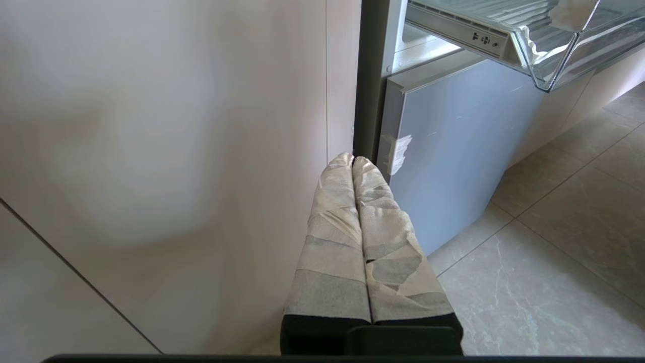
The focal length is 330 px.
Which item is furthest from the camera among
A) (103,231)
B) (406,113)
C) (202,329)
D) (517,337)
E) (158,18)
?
(517,337)

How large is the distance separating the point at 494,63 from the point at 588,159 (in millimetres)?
1319

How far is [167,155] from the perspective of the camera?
44.0cm

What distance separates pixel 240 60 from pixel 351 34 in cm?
19.4

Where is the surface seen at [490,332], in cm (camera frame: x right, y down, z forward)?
(52.9, 46.4, 101.6)

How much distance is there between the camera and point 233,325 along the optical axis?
0.819m

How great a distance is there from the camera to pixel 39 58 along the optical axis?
1.006 feet

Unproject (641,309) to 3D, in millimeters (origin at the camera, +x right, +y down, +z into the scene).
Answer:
(1048, 410, 1063)

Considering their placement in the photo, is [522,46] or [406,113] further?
[406,113]

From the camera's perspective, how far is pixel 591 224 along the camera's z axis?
1297mm

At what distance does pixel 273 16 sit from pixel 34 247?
1.346 ft

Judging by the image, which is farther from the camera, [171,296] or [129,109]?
[171,296]

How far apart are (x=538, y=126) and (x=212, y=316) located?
1363mm

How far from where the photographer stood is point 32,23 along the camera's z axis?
0.954 ft

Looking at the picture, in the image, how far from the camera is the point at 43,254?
0.413 meters

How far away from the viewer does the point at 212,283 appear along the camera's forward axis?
65.9 cm

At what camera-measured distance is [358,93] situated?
0.630m

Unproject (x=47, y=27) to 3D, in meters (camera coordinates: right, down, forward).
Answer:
(-0.246, -0.140, 0.298)

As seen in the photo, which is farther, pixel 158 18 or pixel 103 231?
pixel 103 231

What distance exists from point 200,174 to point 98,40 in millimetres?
213

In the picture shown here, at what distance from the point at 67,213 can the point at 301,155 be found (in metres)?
0.352

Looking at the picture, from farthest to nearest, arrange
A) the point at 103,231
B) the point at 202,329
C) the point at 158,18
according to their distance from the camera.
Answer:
the point at 202,329
the point at 103,231
the point at 158,18

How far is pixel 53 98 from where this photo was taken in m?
0.330
